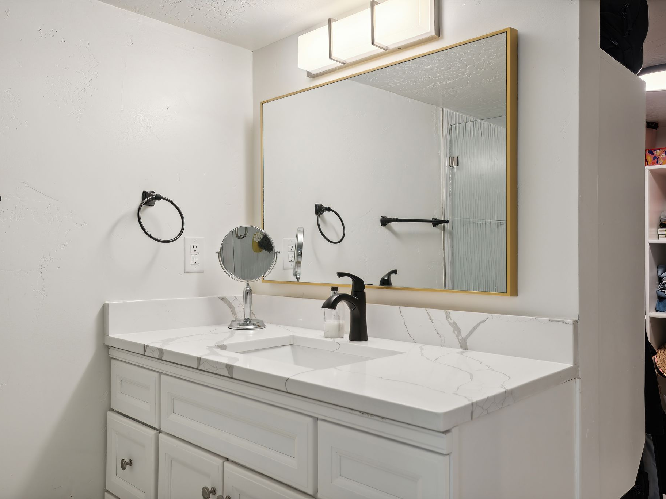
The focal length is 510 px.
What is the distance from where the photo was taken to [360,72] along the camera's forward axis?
1.78m

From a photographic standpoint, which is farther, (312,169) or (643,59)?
(643,59)

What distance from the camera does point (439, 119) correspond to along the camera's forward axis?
1.53 metres

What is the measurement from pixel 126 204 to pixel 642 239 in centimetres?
175

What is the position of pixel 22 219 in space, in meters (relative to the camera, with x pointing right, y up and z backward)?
(-0.96, 0.09, -1.55)

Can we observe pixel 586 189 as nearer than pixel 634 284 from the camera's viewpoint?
Yes

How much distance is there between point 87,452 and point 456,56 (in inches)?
68.5

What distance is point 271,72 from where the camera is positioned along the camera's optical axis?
83.5 inches

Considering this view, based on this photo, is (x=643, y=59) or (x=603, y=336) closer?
(x=603, y=336)

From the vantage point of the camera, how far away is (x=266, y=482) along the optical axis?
3.80ft

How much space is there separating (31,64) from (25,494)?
134 centimetres

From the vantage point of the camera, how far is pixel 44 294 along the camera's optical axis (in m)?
1.60

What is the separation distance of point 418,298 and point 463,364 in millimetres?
379

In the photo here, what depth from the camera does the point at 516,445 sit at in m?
1.07

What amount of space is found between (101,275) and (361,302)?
90cm

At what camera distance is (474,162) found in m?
1.44

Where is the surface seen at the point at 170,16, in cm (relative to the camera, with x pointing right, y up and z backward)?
(-60, 86, -185)

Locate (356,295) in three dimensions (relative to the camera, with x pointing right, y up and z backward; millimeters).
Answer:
(75, -144, -1599)

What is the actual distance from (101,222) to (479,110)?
4.19 feet

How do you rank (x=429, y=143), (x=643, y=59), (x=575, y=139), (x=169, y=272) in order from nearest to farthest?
(x=575, y=139), (x=429, y=143), (x=169, y=272), (x=643, y=59)

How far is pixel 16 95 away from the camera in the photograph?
155 centimetres

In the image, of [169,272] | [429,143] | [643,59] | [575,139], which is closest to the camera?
[575,139]

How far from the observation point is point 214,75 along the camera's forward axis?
205 cm
